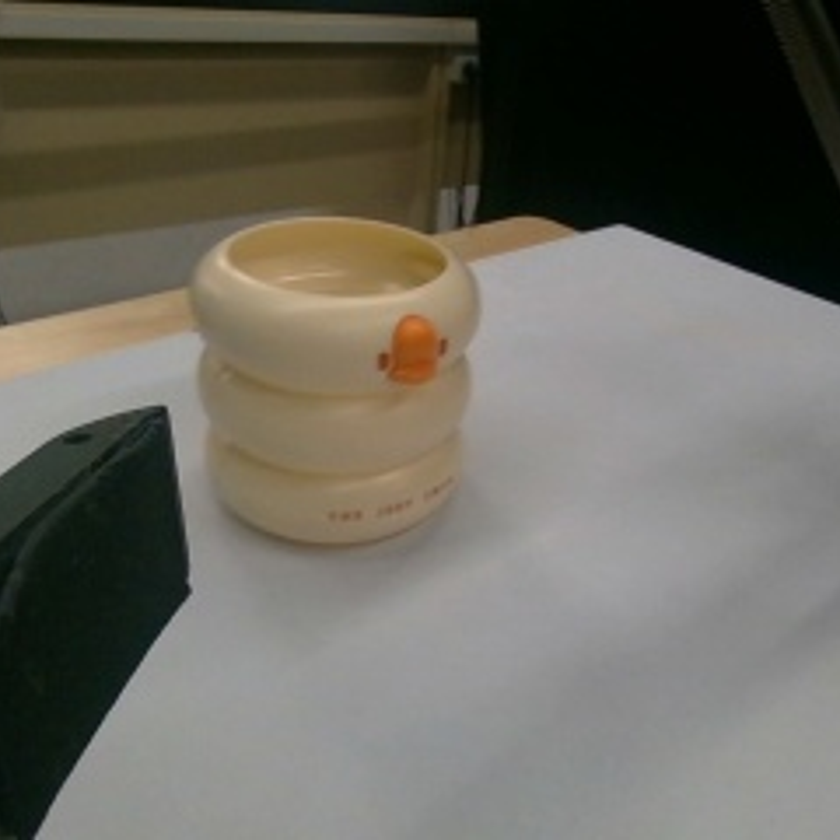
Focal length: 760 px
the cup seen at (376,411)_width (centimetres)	9.8
